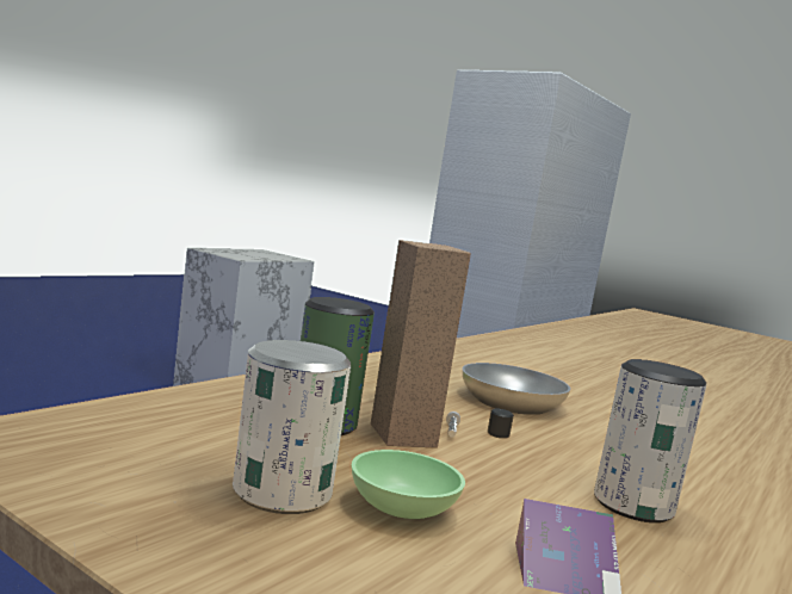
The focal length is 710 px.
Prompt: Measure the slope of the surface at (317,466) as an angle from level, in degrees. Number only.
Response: 90

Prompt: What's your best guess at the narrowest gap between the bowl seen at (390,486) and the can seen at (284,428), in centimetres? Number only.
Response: 1.2

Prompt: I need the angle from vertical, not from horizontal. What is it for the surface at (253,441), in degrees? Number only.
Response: 0

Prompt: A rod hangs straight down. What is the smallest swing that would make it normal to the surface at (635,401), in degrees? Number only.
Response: 90

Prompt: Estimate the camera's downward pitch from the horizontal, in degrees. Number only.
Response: 8

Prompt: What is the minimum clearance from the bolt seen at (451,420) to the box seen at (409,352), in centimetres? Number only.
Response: 1.9

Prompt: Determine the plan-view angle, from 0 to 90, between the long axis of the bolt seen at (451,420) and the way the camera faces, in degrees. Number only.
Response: 5

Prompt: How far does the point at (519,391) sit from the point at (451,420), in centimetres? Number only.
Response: 11.4

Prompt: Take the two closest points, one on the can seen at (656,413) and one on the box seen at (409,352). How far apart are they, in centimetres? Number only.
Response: 14.5

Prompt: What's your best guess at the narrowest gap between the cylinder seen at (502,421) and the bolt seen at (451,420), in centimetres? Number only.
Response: 2.9

